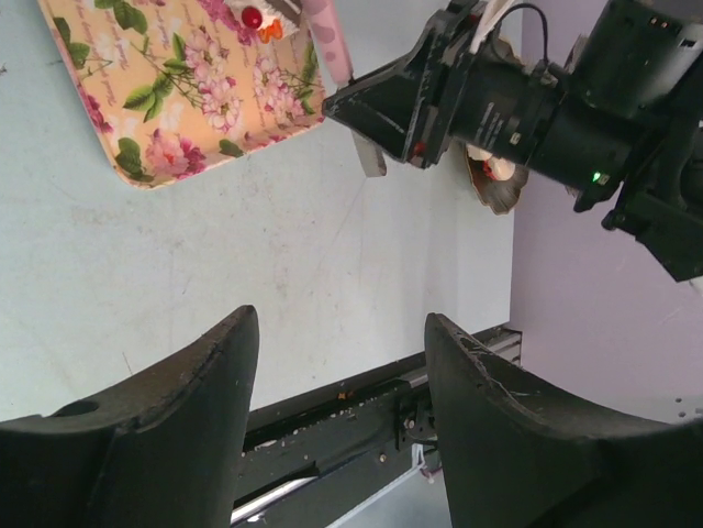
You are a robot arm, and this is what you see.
1. Find the distance between the spot at (607, 96) and the spot at (241, 133).
A. 0.942 meters B. 0.402 meters C. 0.263 meters D. 0.616 meters
C
2. Find the distance between the spot at (462, 73) and the spot at (591, 378).
A. 0.404 meters B. 1.304 meters C. 0.725 meters
C
3. Find the distance between the spot at (218, 235) and the spot at (250, 284).
A. 0.053 meters B. 0.028 meters
A
4. Does the spot at (250, 284) sit beyond the 0.6 meters mark from the camera?
A. No B. Yes
A
5. Depth reading at the spot at (607, 96)?
A. 0.470 meters B. 0.256 meters
B
6. How far is the spot at (591, 378) from where the picture was taken?
A. 0.397 meters B. 0.826 meters
B
7. Need depth of the spot at (462, 73) from the camera.
A. 0.276 meters B. 0.546 meters
A
